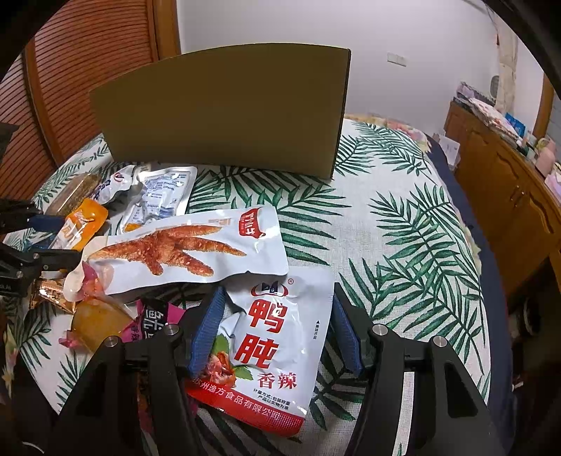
- Pixel [193, 167] is how far from the camera? I need it in cm. Spell it out.
- nineteen centimetres
- How far is pixel [434, 224] located from pixel [227, 180]? I need it in cm. Spell it out.
- twenty centimetres
- Which sits further from the lens, pixel [180, 315] or pixel [324, 204]?
- pixel [324, 204]
- Please tell me the depth of pixel [376, 304] as seen from the camera. I need it in cm. Spell it out.
- twelve centimetres
- Distance of pixel [227, 180] from the lens? I need it in cm. Spell it out.
- twenty centimetres
